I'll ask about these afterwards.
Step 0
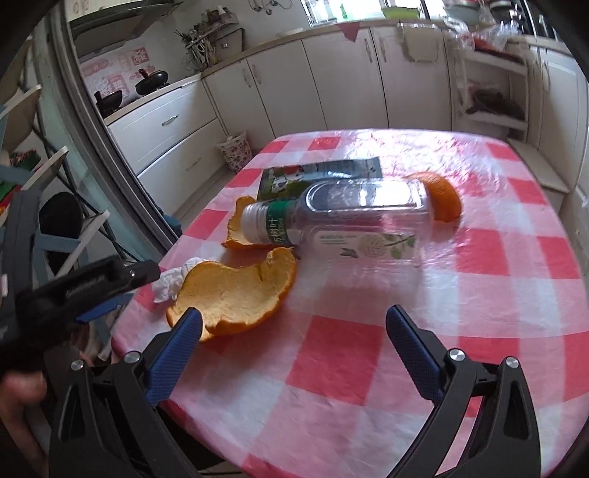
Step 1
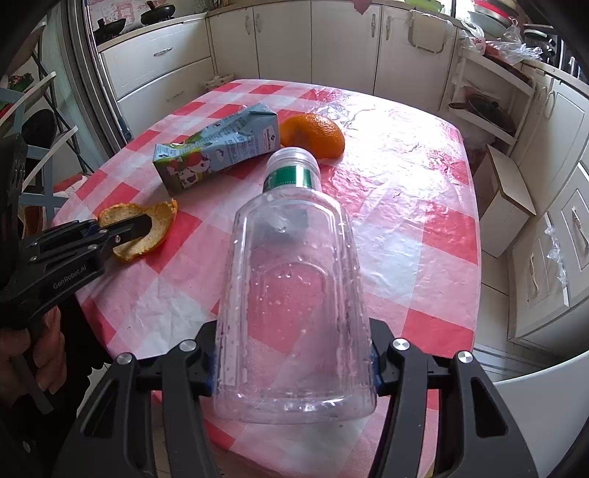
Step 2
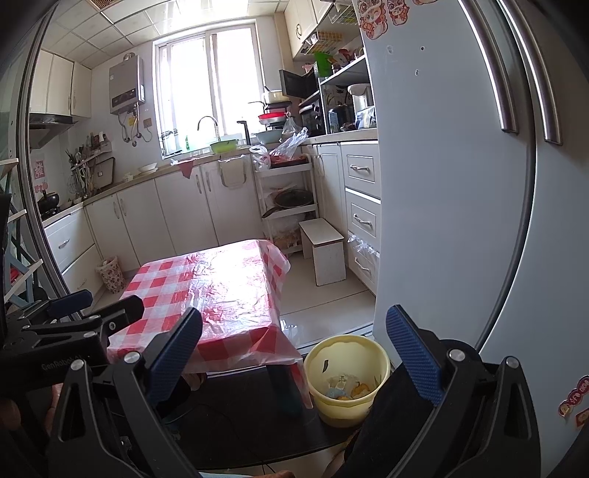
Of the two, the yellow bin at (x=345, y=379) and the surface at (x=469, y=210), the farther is the yellow bin at (x=345, y=379).
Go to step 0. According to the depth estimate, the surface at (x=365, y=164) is 191 mm from the camera.
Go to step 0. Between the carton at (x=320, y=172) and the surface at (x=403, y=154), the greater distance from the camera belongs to the surface at (x=403, y=154).
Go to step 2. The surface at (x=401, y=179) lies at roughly 440 mm from the camera.
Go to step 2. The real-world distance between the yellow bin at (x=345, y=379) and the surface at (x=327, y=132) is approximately 1461 mm.
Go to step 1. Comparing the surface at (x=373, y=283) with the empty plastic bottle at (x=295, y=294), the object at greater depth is the surface at (x=373, y=283).
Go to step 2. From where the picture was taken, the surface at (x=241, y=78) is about 1713 mm away.
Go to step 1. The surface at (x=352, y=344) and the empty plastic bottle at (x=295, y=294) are 28 mm apart.
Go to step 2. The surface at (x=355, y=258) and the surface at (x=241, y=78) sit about 1985 mm from each other.
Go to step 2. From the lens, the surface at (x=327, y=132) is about 1421 mm away.
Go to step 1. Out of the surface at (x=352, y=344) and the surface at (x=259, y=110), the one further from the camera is the surface at (x=259, y=110).
